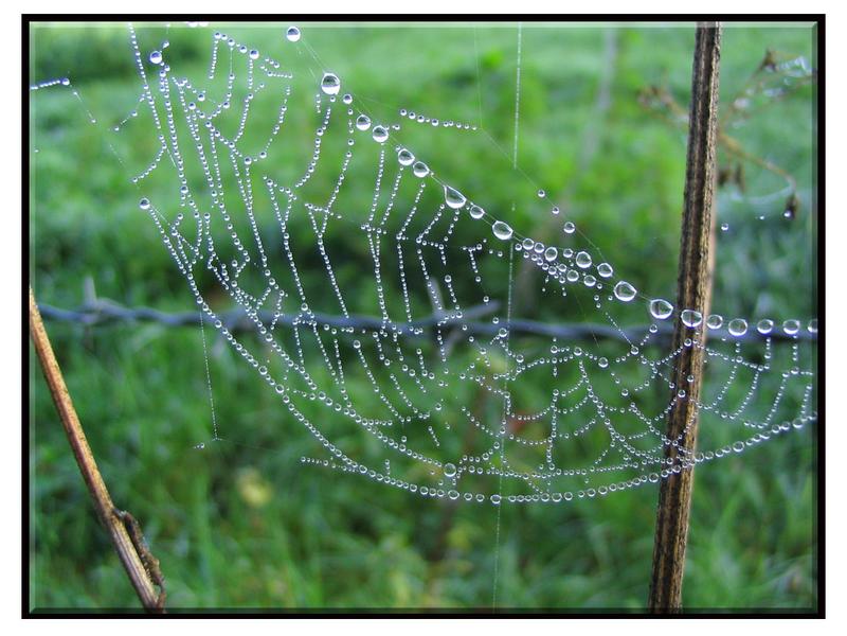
the barbed wire z-depth = 0.30 m
range offset the spot at pixel (154,518) behind the dry brown stick seen at (690,300) = 0.14 m
distance camera to the spot at pixel (581,88) = 0.44 m
the spot at pixel (73,514) camera range = 0.36 m
distance the dry brown stick seen at (690,300) to the barbed wire seen at (414,330) = 0.09 m
the spot at pixel (485,365) depth from viewpoint = 0.36 m
